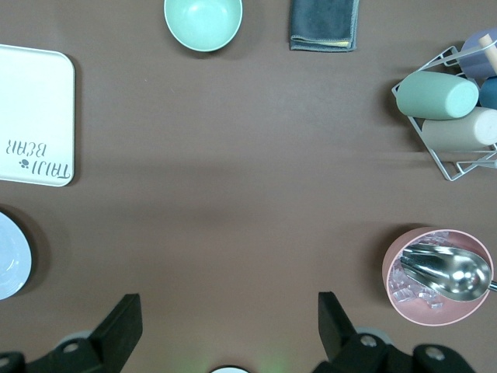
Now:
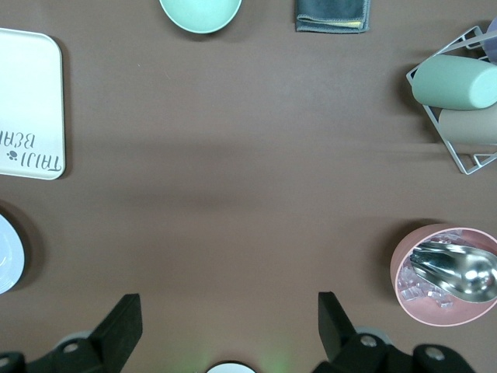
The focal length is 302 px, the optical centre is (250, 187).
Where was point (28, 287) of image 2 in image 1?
[33, 291]
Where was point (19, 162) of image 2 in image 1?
[30, 170]
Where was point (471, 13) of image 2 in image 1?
[448, 35]
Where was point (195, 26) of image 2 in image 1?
[198, 44]
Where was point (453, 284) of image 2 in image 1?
[442, 285]
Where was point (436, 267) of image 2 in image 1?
[426, 269]
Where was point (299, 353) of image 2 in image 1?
[296, 357]
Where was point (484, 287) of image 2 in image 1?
[470, 287]
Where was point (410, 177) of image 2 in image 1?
[398, 183]
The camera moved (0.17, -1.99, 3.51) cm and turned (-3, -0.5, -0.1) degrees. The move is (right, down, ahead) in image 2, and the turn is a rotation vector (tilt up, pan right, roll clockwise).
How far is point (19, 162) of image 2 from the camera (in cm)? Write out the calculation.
Match in image 1: (30, 170)
Lens distortion: small
Corrected for the turn = (30, 170) rotated by (3, 0.5, 0.1) degrees = (33, 154)
Parallax in x = 33 - 19 = 14 px
Pixels from centre = 33 - 250 = -217 px
Depth = (focal length · move right - pixels from centre · move ahead) / parallax = (302 · 0.17 - (-217) · 3.51) / 14 = (51.34 - (-761.67)) / 14 = 813.01 / 14 = 58.1 cm
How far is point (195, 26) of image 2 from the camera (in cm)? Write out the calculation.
Match in image 1: (198, 44)
Lens distortion: small
Corrected for the turn = (198, 44) rotated by (3, 0.5, 0.1) degrees = (200, 24)
Parallax in x = 200 - 195 = 5 px, too small to triangulate
Estimated depth ≈ 50.6 cm
